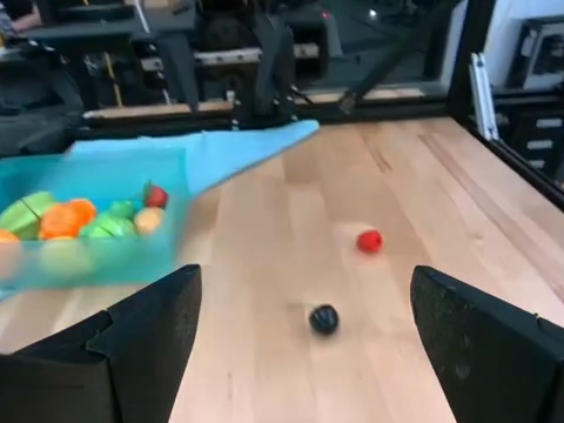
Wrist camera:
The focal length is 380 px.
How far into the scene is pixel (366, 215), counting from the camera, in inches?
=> 18.4 inches.
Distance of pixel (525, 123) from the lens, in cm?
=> 70.8 centimeters.
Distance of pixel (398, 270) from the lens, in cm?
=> 38.7 centimeters.
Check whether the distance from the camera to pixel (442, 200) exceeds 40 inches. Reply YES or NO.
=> NO.
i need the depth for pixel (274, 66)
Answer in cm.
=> 34.4 centimeters.
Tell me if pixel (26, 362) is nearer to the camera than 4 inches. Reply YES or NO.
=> YES.
